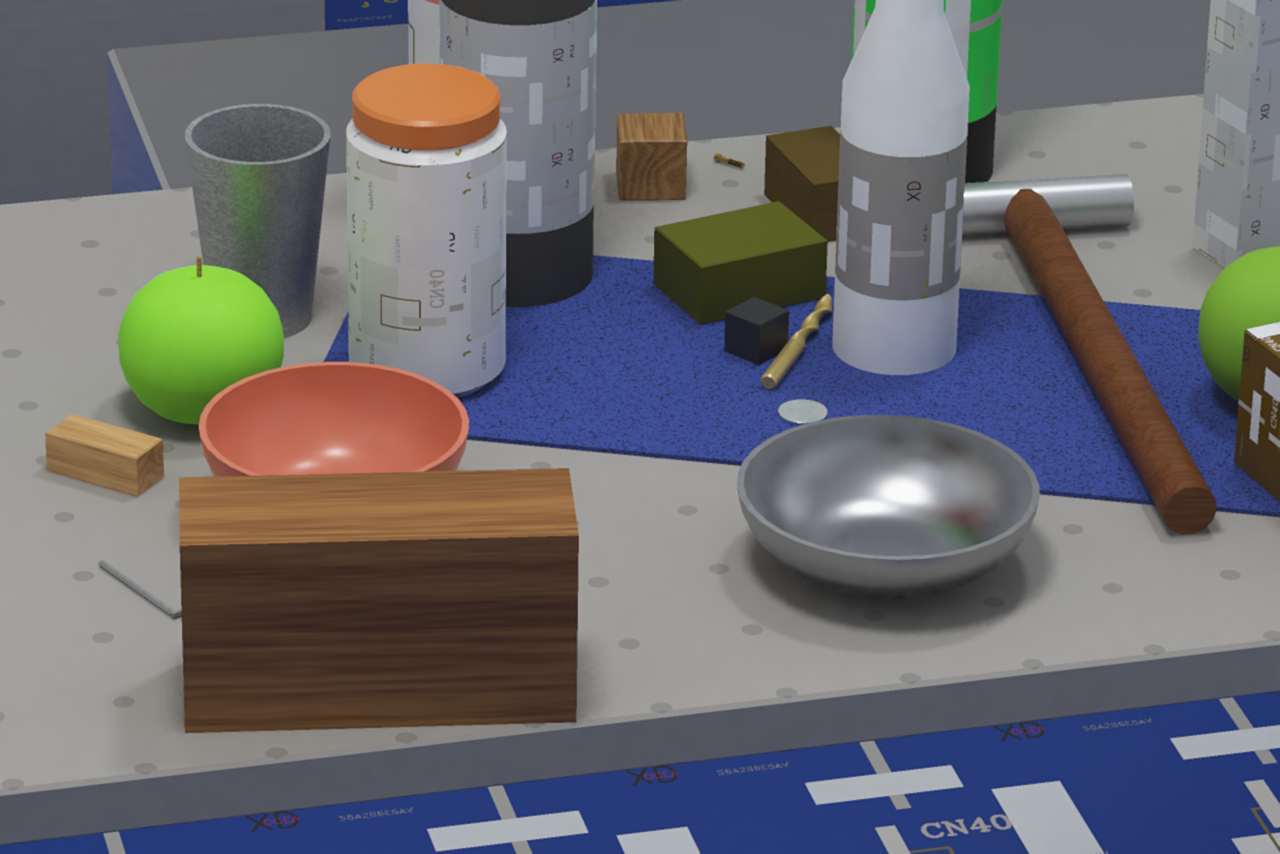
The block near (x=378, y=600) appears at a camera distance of 2.16 meters.
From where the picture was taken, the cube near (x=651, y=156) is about 2.64 meters away.
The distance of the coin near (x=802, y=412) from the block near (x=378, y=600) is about 0.34 meters.
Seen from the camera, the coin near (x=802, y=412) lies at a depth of 2.44 meters.
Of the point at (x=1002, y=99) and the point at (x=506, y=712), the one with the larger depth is the point at (x=1002, y=99).
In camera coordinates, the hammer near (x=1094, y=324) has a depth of 2.48 meters.
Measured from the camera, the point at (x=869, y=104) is 2.42 meters away.
